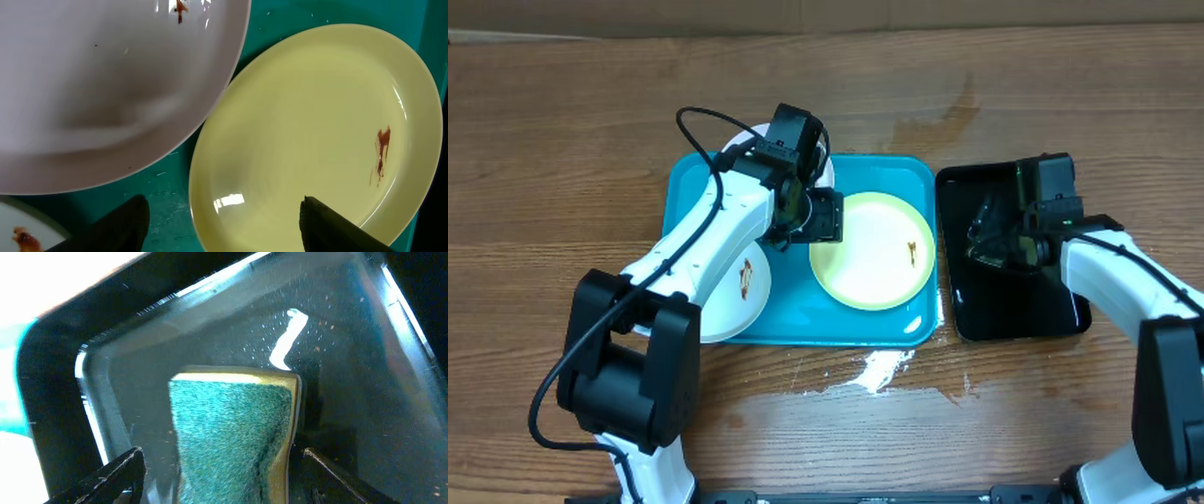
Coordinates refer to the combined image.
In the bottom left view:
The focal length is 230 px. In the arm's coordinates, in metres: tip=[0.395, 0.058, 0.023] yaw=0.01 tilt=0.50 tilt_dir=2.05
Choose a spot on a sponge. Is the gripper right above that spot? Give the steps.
Sponge: pixel (231, 426)
Going straight down, the gripper lands at: (223, 457)
Offset right in the picture ≈ 0.003 m
Offset up in the picture ≈ 0.014 m
Picture right, in the arm's axes = (cos(yaw), sin(yaw)) = (cos(0.01), sin(0.01)) = (1.000, 0.010)
Picture up, in the arm's axes = (-sin(yaw), cos(yaw)) = (-0.010, 1.000)
Move = offset right × picture right + offset up × picture up = 0.003 × (1.000, 0.010) + 0.014 × (-0.010, 1.000) = (0.003, 0.014) m
Target = tip + move = (0.395, 0.058) + (0.003, 0.014) = (0.398, 0.072) m
Distance to move = √(0.003² + 0.014²) = 0.014 m
Lined up (within 0.02 m)? 0.014 < 0.02, so yes
